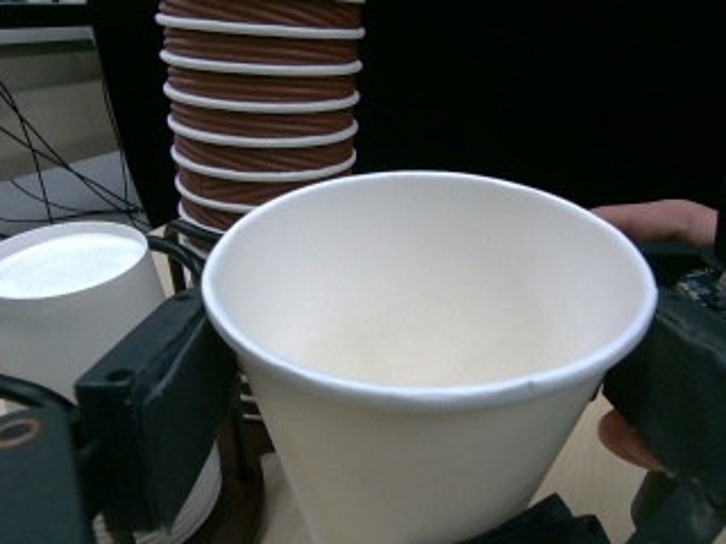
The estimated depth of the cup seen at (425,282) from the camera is 0.135 m.
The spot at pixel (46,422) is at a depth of 0.064 m.
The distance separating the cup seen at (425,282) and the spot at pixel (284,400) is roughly 0.074 m.
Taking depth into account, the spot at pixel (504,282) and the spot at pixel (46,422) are 0.097 m apart.
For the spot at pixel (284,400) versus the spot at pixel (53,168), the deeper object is the spot at pixel (53,168).
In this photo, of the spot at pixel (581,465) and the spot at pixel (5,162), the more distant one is the spot at pixel (5,162).
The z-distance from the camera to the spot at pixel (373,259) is 0.131 m.
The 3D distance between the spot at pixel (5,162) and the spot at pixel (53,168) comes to 0.244 m.
